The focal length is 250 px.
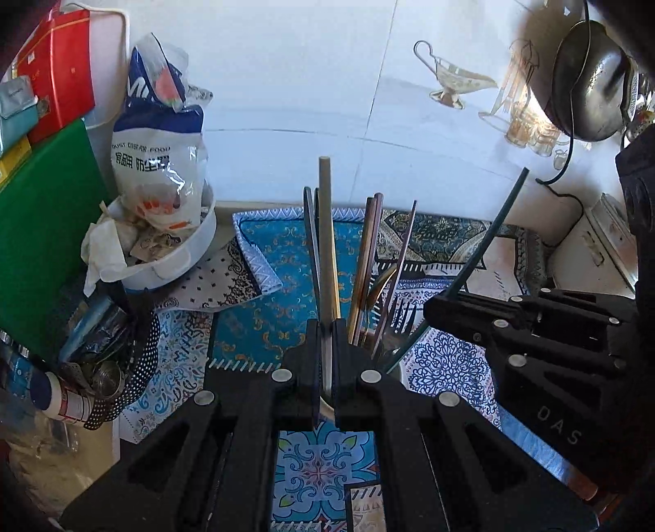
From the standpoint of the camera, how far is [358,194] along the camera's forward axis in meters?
0.387

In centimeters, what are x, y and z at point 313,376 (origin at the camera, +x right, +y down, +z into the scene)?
(-0.5, 3.8, 7.9)

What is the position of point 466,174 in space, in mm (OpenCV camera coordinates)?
(226, -145, 348)

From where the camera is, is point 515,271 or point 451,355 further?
point 515,271

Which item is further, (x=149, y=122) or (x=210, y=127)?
(x=210, y=127)

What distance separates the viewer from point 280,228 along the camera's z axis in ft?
1.339

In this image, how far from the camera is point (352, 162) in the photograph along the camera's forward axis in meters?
0.341

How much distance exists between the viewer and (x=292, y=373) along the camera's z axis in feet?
0.261

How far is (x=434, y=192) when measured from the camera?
1.244ft

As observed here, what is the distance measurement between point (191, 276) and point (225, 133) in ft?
0.670

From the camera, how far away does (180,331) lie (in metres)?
0.284

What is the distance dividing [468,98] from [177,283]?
0.465 metres

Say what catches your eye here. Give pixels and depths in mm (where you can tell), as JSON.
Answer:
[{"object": "fork", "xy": [403, 323], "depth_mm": 341}, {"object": "green board", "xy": [44, 228]}, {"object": "white tiled wall", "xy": [286, 82], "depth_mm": 245}, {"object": "plastic food bag", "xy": [160, 163], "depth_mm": 200}, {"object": "pale grey chopstick", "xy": [326, 245], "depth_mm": 128}, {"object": "dark pan", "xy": [590, 82]}]

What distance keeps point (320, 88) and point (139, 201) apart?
10.11 inches

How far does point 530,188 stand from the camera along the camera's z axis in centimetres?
35.2

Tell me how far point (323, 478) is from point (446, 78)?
499 mm

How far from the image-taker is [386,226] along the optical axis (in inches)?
16.38

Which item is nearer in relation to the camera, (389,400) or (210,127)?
(389,400)
